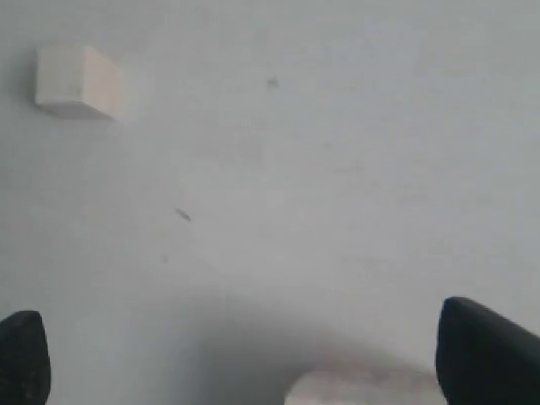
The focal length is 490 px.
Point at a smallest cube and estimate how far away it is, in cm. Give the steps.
Location: (78, 81)
Endpoints: (36, 82), (121, 82)
Span in pixels = 121 - 36 = 85 px
Physical span ≈ 6.1 cm
Distance from the camera = focal length * physical span / span in pixels = 490 * 6.1 / 85 = 35.2 cm
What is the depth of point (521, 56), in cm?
29.0
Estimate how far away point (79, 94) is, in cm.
34.5
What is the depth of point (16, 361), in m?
0.10
